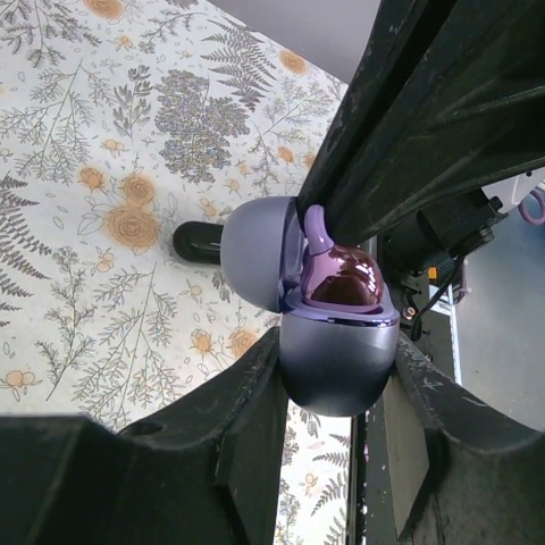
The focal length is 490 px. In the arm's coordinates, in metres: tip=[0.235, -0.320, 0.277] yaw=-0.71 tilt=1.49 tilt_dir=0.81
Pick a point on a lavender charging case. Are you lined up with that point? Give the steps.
Lavender charging case: pixel (337, 345)
Spot straight below the gripper: (140, 489)
Error right in the image: about -0.019 m (measured parallel to the ground, though from here the point appears right of the landing spot)
Error up in the image: about -0.022 m (measured parallel to the ground, though from here the point appears above the landing spot)
Image right, in the arm's axes = (cos(yaw), sin(yaw)) = (cos(-0.71), sin(-0.71)) = (0.758, -0.652)
Image up, in the arm's axes = (-sin(yaw), cos(yaw)) = (0.652, 0.758)
Move = error right * image right + error up * image up = -0.019 * (0.758, -0.652) + (-0.022) * (0.652, 0.758) = (-0.029, -0.004) m
Goal = tip + move = (0.235, -0.320) + (-0.029, -0.004) = (0.206, -0.324) m
Distance to move = sqrt((-0.029)^2 + (-0.004)^2) = 0.029 m
Lined up (within 0.02 m)? 0.029 >= 0.02, so no
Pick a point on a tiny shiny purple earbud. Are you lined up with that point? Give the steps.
Tiny shiny purple earbud: pixel (341, 283)
Spot straight below the gripper: (140, 489)
Error right in the image: about -0.022 m (measured parallel to the ground, though from here the point appears right of the landing spot)
Error up in the image: about -0.010 m (measured parallel to the ground, though from here the point appears above the landing spot)
Image right, in the arm's axes = (cos(yaw), sin(yaw)) = (cos(-0.71), sin(-0.71)) = (0.758, -0.652)
Image up, in the arm's axes = (-sin(yaw), cos(yaw)) = (0.652, 0.758)
Move = error right * image right + error up * image up = -0.022 * (0.758, -0.652) + (-0.010) * (0.652, 0.758) = (-0.023, 0.007) m
Goal = tip + move = (0.235, -0.320) + (-0.023, 0.007) = (0.212, -0.313) m
Distance to move = sqrt((-0.023)^2 + 0.007^2) = 0.024 m
Lined up (within 0.02 m)? 0.024 >= 0.02, so no
